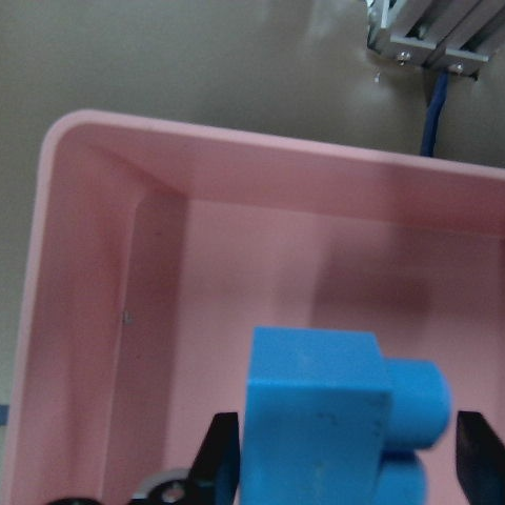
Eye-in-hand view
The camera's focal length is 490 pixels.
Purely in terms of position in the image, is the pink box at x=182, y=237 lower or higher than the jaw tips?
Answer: The pink box at x=182, y=237 is higher in the image.
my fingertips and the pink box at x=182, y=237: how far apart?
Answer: The gap is 5.8 in.
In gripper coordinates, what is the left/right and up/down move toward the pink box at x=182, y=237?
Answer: You'd move 3.3 in to the left and 2.2 in up.
